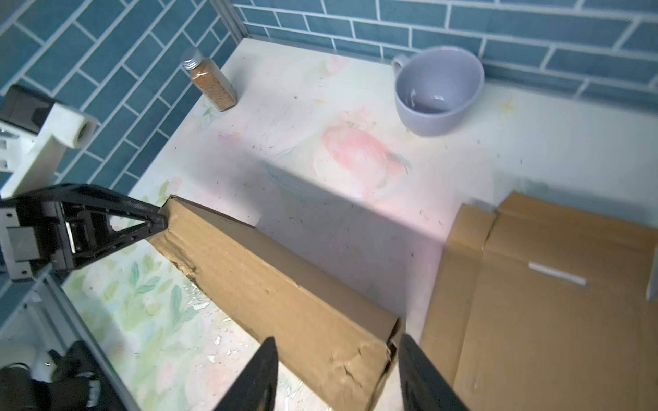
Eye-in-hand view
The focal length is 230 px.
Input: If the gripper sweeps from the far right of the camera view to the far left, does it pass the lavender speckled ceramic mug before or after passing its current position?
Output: Before.
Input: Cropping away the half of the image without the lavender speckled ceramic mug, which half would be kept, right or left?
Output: Right.
